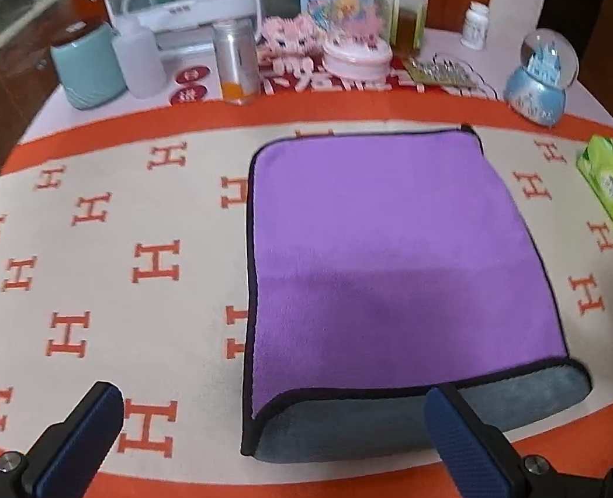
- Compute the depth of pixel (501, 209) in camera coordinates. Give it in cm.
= 34.8
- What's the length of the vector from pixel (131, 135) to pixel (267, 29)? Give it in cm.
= 25.1
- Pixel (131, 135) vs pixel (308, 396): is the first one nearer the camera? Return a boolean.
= False
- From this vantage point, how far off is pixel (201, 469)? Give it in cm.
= 21.4
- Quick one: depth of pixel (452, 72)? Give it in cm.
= 52.7
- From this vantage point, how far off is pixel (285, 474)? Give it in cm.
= 21.6
